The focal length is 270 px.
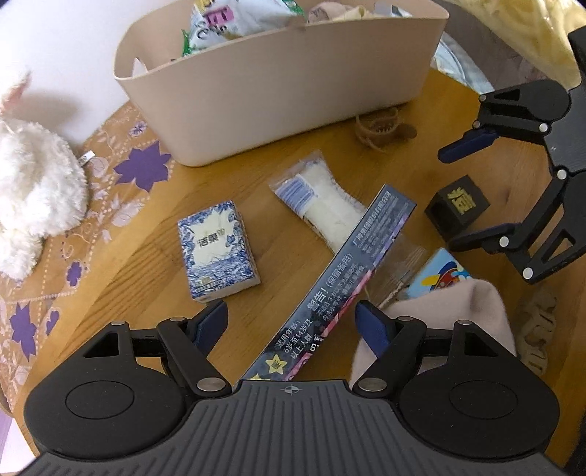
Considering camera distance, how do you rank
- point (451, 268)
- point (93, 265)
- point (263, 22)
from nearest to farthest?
point (263, 22) → point (451, 268) → point (93, 265)

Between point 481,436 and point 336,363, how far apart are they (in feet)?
0.472

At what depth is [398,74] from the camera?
206mm

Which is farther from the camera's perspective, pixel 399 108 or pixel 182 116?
pixel 399 108

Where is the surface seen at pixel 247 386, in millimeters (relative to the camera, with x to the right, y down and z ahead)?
(-11, 36, 61)

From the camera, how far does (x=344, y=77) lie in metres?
0.191

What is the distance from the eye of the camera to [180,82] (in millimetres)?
144

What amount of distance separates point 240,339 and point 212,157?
0.511 ft

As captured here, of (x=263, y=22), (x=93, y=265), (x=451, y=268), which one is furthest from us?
(x=93, y=265)

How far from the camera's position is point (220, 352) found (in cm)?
18.1

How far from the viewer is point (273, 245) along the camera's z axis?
0.689ft

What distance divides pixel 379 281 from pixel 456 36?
620mm

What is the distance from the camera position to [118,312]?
0.642 feet

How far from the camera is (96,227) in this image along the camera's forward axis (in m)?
0.231

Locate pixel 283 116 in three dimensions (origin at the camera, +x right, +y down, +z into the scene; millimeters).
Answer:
(-8, -105, 212)

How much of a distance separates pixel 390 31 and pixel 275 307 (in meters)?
0.230

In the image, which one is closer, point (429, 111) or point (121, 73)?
point (121, 73)

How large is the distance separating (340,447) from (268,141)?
9.40 inches

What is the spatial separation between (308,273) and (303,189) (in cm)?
6.5

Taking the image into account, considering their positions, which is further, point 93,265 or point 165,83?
point 93,265

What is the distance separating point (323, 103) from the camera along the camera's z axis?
21.4 cm

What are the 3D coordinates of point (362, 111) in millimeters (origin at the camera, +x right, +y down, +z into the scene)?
(68, -130, 241)

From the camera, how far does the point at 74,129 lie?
0.269m
